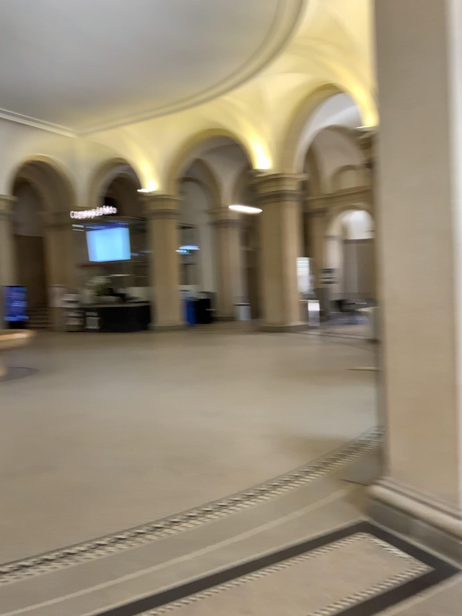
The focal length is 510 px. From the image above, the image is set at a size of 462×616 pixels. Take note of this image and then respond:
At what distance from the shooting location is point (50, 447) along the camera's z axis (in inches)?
193

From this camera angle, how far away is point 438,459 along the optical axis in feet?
9.29

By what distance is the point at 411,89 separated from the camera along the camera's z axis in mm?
2859

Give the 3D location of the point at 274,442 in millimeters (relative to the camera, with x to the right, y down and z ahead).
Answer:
(393, 1268, 4770)

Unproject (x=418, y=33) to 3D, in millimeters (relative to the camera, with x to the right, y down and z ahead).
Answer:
(1016, -1482, 2795)

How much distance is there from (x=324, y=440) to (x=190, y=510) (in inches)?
68.6

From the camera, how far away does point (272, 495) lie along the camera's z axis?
362cm

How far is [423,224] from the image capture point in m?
2.85

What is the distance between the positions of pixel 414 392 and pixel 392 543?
0.86m

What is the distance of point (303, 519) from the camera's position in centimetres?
323

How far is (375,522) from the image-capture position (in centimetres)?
315

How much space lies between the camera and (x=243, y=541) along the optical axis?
9.85 ft

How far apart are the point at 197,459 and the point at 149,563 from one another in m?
1.61

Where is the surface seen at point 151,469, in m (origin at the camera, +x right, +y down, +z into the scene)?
(-0.67, 1.35, 4.26)

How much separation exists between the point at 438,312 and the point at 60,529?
2.66 metres

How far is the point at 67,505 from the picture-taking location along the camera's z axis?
363 centimetres

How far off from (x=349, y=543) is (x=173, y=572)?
39.3 inches
